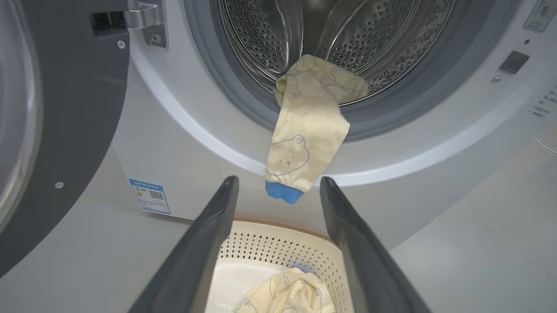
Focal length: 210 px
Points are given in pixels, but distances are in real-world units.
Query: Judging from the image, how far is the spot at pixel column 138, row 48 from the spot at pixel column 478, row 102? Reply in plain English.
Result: The distance from the spot at pixel column 138, row 48 to the spot at pixel column 478, row 102 is 41.4 centimetres.
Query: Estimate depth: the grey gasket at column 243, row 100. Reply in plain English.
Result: The range from the camera to the grey gasket at column 243, row 100 is 27.9 centimetres.
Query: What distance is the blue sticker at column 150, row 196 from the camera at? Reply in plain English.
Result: The distance between the camera and the blue sticker at column 150, row 196 comes out to 40.9 centimetres.
